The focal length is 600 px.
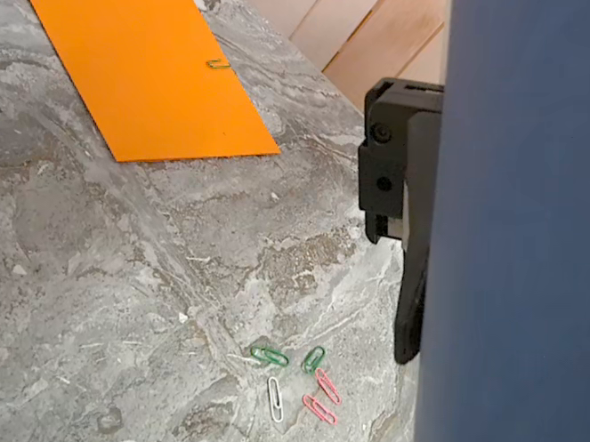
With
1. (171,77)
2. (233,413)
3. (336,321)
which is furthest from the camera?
(171,77)

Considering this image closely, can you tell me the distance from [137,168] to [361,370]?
0.641 ft

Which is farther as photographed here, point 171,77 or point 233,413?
point 171,77

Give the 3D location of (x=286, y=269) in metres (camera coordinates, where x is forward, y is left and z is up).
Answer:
(0.439, 0.003, -0.034)

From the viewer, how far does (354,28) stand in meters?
0.659

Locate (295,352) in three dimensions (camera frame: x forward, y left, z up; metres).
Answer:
(0.399, -0.003, -0.083)

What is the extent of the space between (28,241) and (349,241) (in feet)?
0.780

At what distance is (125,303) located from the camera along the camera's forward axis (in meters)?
0.352

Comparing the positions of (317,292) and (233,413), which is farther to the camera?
(317,292)

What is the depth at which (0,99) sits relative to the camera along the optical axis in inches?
15.12

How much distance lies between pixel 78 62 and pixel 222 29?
6.30 inches

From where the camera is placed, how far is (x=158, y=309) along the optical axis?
0.362 metres

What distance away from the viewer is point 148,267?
14.75 inches

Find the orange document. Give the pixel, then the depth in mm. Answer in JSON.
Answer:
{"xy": [131, 28], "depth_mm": 485}

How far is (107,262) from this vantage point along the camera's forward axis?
1.183ft

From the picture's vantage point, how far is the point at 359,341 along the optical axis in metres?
0.439

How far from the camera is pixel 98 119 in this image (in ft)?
1.362
